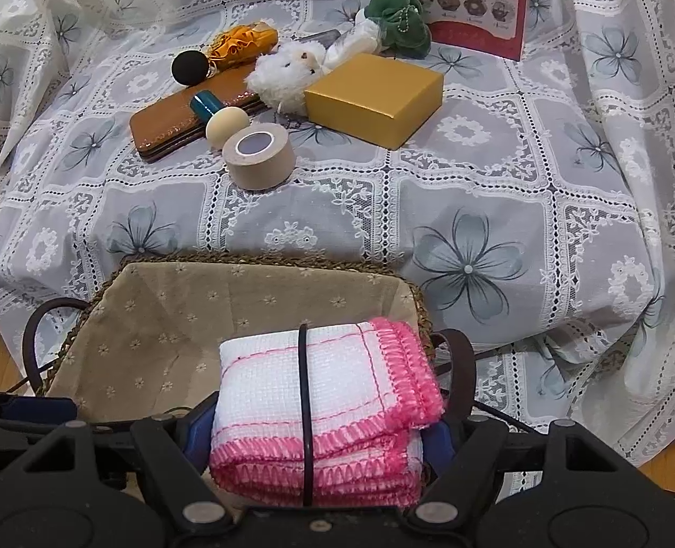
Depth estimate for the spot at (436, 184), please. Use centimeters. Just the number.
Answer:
25.9
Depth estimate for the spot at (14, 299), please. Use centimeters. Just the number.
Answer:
33.9
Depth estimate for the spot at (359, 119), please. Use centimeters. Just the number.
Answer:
28.7
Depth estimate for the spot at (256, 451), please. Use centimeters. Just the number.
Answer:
9.9
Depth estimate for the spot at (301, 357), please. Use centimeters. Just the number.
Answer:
12.4
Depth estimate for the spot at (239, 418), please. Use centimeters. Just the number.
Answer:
10.8
